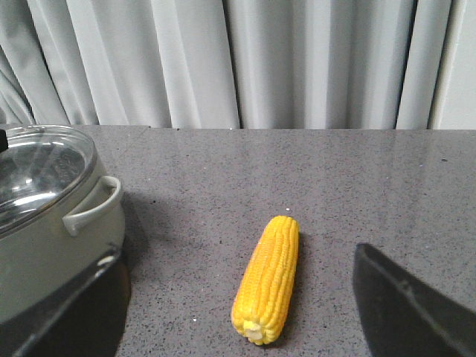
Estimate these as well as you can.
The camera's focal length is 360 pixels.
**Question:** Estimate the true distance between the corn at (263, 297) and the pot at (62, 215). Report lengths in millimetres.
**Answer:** 204 mm

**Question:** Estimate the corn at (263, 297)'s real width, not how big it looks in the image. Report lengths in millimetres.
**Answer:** 50 mm

